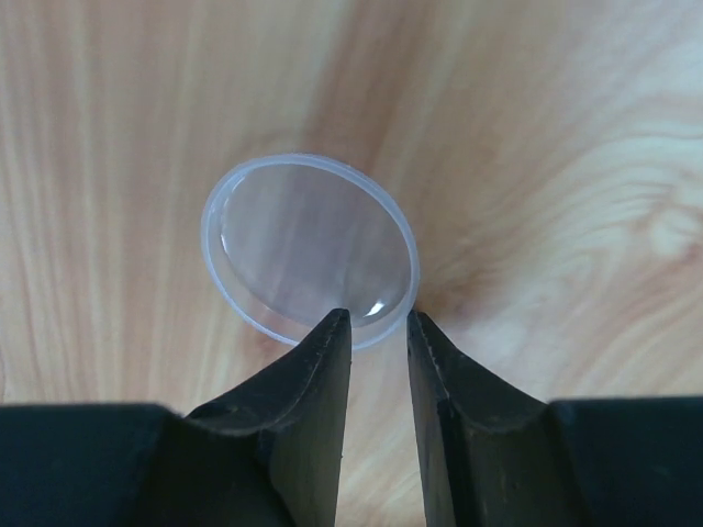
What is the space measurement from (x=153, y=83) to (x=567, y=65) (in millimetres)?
106

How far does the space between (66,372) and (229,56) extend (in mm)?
166

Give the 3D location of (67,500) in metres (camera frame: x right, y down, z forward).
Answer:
(-0.018, 0.015, 0.032)

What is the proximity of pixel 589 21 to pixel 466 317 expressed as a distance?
0.09 meters

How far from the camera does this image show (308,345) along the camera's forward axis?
0.360ft

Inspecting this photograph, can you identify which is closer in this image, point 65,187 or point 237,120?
point 237,120

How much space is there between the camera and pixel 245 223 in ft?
0.48

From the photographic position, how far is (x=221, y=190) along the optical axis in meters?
0.14

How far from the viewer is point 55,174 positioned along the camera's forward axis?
157 mm

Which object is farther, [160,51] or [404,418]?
[404,418]

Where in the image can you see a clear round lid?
(303, 247)

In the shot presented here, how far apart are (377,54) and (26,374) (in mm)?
215

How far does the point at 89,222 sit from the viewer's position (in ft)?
0.54

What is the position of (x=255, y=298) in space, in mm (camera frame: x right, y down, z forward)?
(-32, 12, 162)

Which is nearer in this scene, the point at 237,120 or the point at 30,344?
the point at 237,120

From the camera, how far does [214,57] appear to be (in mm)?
123

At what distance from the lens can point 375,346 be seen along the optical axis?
0.524 feet

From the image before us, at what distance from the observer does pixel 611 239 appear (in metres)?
0.12
